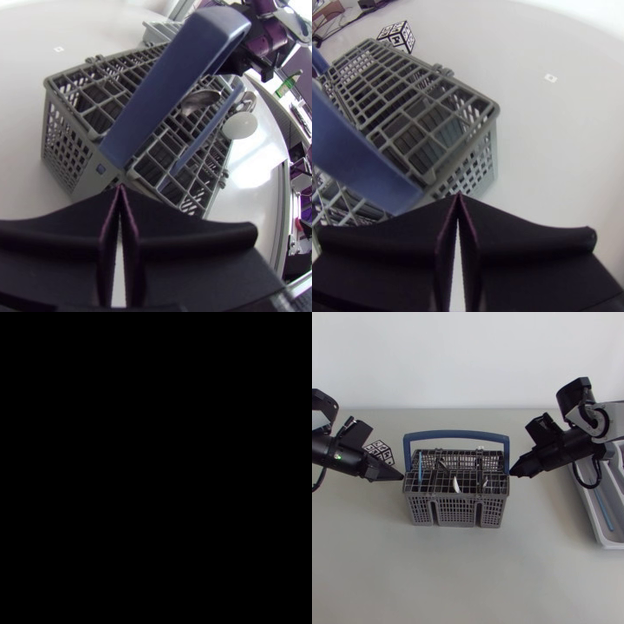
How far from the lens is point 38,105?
230 millimetres

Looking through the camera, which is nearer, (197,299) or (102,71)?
(197,299)

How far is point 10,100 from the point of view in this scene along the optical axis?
20.9 centimetres

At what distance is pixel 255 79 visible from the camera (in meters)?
1.025

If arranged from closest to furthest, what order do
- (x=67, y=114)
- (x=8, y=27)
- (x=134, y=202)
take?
(x=134, y=202), (x=67, y=114), (x=8, y=27)

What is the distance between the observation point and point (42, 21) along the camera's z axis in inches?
13.16

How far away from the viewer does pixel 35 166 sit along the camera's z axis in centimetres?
19.2

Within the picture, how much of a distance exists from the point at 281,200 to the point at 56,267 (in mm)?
547

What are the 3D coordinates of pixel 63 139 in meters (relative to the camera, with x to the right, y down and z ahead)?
(-0.073, -0.013, 0.144)

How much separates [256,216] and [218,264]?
0.391m

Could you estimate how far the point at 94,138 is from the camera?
120 millimetres

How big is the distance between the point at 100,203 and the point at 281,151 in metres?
0.747

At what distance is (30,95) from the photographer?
230mm

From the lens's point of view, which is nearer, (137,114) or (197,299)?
(197,299)

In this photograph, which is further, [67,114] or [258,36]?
[258,36]

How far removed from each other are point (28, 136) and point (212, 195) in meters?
0.215

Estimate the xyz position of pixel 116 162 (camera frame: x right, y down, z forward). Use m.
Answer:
(-0.023, 0.004, 0.116)

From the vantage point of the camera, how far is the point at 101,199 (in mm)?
80

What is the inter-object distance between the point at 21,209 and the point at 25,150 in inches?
2.85

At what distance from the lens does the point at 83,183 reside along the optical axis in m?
0.156

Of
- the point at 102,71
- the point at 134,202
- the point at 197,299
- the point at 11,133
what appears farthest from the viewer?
the point at 11,133

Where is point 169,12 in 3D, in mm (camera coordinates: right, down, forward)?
(156, -1095, 1231)

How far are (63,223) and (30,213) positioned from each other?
159 mm
